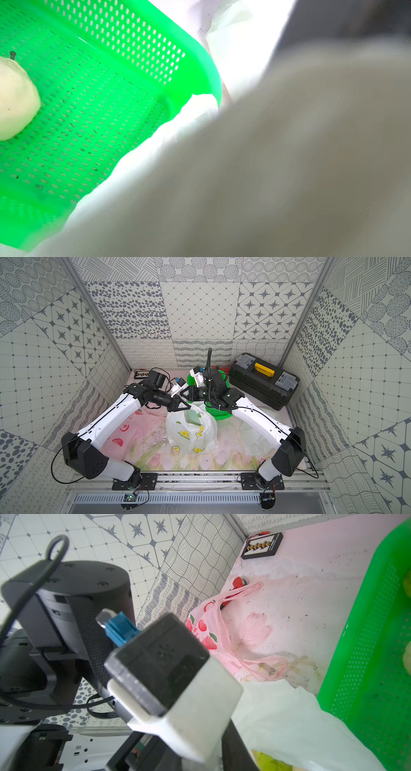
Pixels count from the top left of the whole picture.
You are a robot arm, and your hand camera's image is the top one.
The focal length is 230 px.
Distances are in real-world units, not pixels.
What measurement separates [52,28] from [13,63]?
3.99 inches

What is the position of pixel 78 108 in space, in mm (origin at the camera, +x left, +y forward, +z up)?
(155, 330, 22)

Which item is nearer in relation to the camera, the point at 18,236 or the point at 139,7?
the point at 18,236

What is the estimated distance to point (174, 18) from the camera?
0.46 metres

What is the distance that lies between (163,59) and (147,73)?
3.8cm

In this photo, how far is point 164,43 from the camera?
334mm

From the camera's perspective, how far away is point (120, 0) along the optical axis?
314mm

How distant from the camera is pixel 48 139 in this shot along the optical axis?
30.5 centimetres

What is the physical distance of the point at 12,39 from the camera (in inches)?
12.99

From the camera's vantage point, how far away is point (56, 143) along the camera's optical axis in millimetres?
306

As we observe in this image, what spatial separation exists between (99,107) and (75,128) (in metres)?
0.04

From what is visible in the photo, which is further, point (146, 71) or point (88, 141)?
point (146, 71)

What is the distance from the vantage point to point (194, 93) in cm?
34.7

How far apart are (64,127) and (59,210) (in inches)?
3.62

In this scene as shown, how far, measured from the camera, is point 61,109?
1.054 ft

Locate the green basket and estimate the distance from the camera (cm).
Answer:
(98, 33), 35.4 cm

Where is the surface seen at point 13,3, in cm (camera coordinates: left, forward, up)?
(23.2, 34.5, 14.2)
